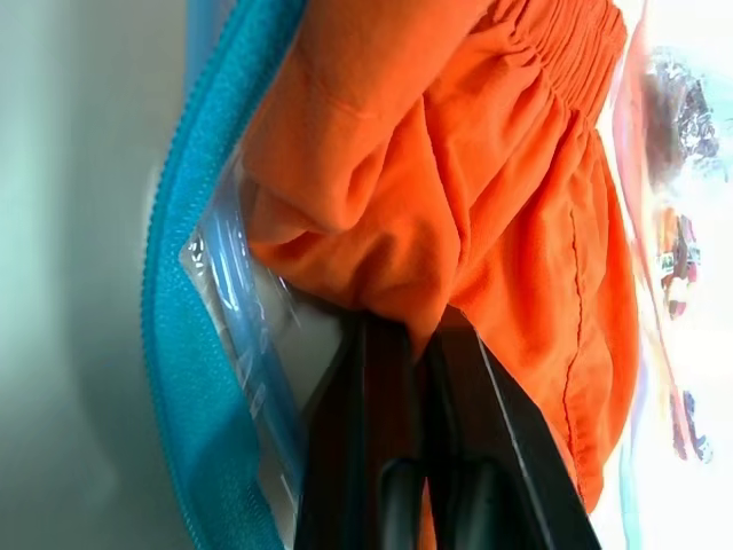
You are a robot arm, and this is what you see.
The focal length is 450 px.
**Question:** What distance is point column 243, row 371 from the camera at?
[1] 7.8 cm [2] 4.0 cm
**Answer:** [1]

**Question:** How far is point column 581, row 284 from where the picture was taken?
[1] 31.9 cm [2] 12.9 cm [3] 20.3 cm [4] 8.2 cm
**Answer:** [2]

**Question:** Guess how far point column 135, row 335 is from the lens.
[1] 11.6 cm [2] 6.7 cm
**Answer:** [2]

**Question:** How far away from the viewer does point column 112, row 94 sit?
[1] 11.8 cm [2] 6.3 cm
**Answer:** [2]

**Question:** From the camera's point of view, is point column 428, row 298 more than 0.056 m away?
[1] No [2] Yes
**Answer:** [2]

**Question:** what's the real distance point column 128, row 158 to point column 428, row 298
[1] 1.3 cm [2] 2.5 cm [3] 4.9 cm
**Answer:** [3]

